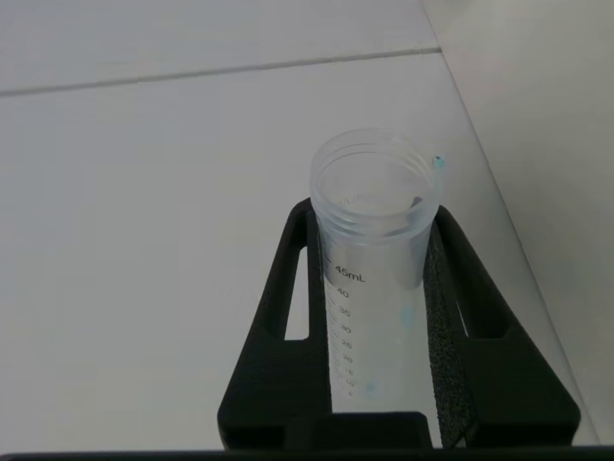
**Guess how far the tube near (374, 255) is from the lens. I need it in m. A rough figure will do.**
I'd say 0.11 m.

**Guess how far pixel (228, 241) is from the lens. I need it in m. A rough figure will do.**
I'd say 0.32 m.

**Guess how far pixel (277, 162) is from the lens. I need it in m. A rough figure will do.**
I'd say 0.34 m.

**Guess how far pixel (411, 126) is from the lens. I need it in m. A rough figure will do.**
I'd say 0.35 m.

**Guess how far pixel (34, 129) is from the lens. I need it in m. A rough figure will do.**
I'd say 0.34 m.

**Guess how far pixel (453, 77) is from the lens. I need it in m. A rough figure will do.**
I'd say 0.37 m.

